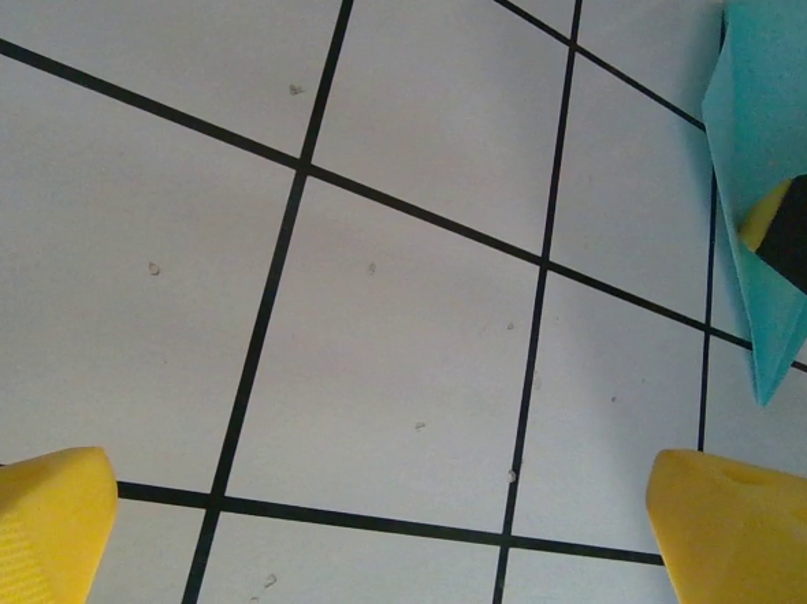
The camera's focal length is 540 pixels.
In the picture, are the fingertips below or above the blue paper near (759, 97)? below
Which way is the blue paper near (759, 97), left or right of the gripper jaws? right
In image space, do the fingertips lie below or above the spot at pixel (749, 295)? below
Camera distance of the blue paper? 27.5 centimeters
